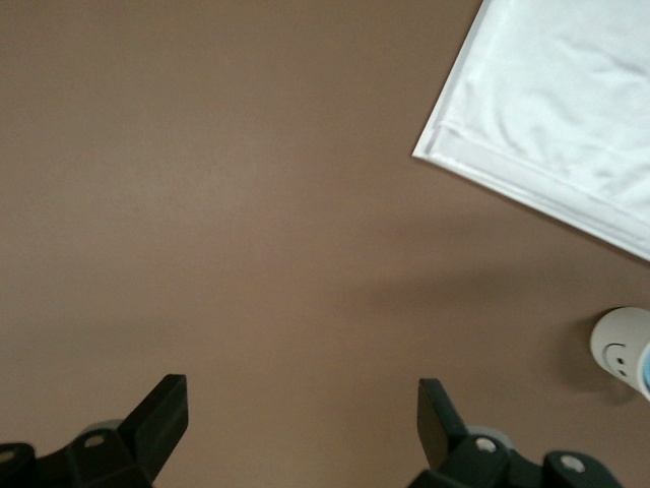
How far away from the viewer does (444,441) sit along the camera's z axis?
0.377 ft

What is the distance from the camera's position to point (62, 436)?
20.26 inches

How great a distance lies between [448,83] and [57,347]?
582 mm

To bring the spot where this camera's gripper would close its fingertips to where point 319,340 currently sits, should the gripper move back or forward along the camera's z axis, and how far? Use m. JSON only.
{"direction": "forward", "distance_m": 0.331}

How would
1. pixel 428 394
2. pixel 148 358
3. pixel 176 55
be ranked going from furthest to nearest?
pixel 148 358 > pixel 176 55 > pixel 428 394

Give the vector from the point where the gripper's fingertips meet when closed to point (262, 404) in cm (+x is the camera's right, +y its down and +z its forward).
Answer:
(-7.4, 13.9, 34.2)

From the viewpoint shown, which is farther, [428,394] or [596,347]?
[596,347]

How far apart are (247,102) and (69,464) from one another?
428 mm

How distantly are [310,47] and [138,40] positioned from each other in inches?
7.85

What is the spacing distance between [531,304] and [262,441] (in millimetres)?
387

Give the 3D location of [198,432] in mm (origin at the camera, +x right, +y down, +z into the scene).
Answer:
(-170, 241, 513)

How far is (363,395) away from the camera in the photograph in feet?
1.654

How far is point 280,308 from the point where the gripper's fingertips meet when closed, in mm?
330

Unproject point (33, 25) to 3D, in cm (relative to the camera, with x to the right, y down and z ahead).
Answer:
(-34.0, -25.6, 45.1)

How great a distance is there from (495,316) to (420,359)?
0.107 meters

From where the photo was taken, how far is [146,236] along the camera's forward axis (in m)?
0.480

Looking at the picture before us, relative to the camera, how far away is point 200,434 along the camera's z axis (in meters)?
0.513

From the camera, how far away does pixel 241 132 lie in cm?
46.4

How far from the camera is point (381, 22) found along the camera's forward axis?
44.8cm

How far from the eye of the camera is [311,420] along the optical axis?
1.670ft

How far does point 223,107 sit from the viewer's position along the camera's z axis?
46.1 cm

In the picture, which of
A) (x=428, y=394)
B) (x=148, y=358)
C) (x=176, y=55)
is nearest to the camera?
(x=428, y=394)

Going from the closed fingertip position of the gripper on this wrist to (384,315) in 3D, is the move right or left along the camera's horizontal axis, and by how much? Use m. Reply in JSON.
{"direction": "right", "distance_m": 0.080}

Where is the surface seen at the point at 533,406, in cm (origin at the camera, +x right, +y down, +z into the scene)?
(26.5, 20.4, 50.4)

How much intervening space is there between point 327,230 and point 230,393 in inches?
9.67

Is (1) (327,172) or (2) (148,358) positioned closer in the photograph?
(1) (327,172)

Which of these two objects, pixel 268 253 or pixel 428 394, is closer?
pixel 428 394
